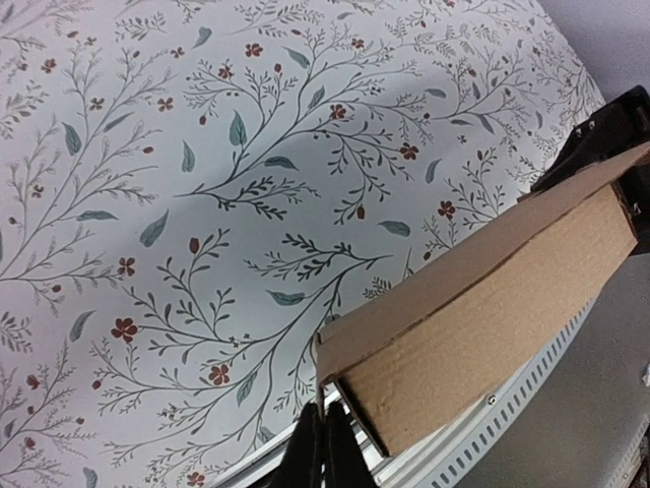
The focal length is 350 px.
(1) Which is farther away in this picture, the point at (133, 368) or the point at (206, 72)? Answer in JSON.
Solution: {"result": "point at (206, 72)"}
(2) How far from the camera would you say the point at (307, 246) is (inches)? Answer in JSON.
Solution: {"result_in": 10.4}
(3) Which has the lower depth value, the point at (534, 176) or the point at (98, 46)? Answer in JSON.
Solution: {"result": "point at (98, 46)"}
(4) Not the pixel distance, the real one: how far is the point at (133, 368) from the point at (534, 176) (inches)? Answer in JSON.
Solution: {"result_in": 17.3}
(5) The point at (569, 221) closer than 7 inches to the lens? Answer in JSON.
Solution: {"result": true}
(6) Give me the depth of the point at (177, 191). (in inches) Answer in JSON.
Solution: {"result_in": 9.6}
